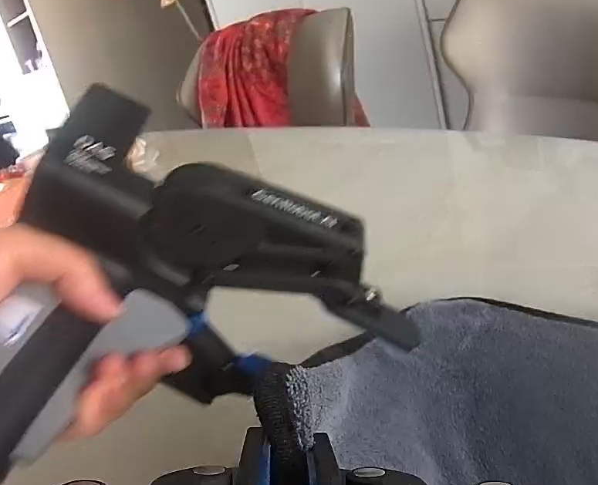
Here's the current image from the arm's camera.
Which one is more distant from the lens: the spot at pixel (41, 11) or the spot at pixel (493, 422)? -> The spot at pixel (41, 11) is deeper.
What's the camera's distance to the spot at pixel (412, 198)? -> 53.9 cm, roughly.
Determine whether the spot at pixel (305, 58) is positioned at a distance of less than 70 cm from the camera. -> No.
